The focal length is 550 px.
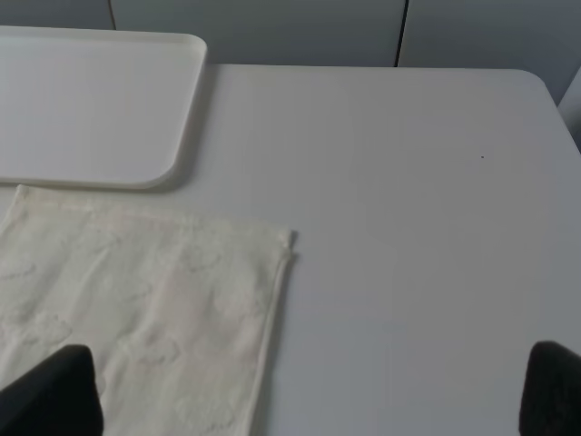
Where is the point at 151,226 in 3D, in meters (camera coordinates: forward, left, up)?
(0.465, 0.119, -0.005)

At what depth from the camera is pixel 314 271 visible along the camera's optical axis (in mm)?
442

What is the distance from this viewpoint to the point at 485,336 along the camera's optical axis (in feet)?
1.35

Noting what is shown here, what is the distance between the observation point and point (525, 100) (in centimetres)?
59.4

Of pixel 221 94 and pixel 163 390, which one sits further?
pixel 221 94

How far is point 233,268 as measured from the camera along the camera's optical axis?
0.44 metres

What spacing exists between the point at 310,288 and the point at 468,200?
175 millimetres

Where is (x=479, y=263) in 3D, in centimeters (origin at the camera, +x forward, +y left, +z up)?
(45.5, -15.3, -3.5)

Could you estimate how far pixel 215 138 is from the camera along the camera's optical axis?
53.8cm

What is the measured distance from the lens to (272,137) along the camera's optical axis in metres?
0.54

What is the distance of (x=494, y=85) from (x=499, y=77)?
1.8cm

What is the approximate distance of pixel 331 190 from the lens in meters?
0.50

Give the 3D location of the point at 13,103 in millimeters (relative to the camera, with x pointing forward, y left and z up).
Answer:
(559, 280, 117)

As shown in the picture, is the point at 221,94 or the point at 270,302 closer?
the point at 270,302

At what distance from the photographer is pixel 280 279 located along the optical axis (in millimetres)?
434

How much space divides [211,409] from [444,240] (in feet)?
0.77

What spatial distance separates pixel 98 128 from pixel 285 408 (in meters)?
0.33

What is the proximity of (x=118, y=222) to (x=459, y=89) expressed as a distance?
0.38 m

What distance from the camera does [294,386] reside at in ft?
1.25

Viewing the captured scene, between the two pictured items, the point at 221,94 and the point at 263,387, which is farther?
the point at 221,94

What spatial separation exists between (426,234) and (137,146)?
0.28 metres
